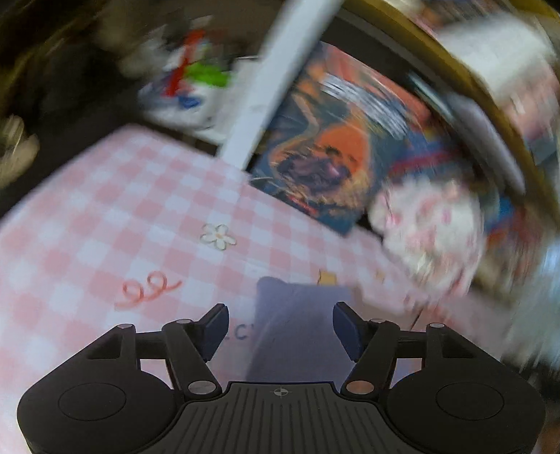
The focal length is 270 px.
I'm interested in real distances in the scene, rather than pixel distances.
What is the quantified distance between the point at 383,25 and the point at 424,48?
7.4 centimetres

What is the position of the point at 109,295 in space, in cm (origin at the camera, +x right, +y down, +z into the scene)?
(-13.9, 5.4, 18.3)

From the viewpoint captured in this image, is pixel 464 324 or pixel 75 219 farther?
pixel 464 324

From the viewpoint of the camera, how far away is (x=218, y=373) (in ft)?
0.599

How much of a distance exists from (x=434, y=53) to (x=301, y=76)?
8.02 inches

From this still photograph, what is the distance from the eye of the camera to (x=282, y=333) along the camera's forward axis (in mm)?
230

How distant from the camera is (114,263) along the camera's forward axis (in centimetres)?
20.5

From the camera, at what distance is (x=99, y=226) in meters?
0.221

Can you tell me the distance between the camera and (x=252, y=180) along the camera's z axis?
380mm

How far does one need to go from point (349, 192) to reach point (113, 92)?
14.67 inches

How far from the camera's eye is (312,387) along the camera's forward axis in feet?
0.190

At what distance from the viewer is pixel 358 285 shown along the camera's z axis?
33.7 centimetres

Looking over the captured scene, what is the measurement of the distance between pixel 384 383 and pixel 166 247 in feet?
0.766

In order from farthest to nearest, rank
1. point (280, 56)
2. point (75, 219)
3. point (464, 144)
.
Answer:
point (464, 144)
point (280, 56)
point (75, 219)

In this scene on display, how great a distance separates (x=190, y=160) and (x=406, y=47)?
1.316 feet

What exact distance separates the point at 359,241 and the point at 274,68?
0.941ft

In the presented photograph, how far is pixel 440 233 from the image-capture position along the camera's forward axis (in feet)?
1.230

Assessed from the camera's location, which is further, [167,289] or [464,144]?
[464,144]

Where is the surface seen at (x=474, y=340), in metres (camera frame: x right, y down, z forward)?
(0.374, 0.211, 0.383)

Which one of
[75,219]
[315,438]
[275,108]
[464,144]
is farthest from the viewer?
[464,144]

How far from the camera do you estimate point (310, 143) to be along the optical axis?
1.148ft

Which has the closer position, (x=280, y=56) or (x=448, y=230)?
(x=280, y=56)

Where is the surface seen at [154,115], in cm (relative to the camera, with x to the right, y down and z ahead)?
(-22.1, -20.1, 41.5)
